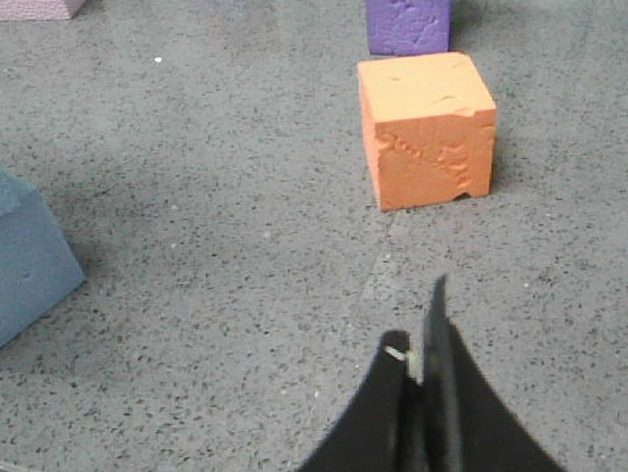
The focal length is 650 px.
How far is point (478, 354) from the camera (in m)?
0.29
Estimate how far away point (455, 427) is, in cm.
8.1
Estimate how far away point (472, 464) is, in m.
0.07
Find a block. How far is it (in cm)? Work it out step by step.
Pixel: (427, 105)
Edge pixels: (421, 56), (439, 202)
Size in pixels = sqrt((439 - 421)^2 + (202 - 56)^2) = 147 px
Real size ≈ 8.1 cm
Distance from the camera = focal length * real size / size in pixels = 650 * 8.1 / 147 = 35.8 cm
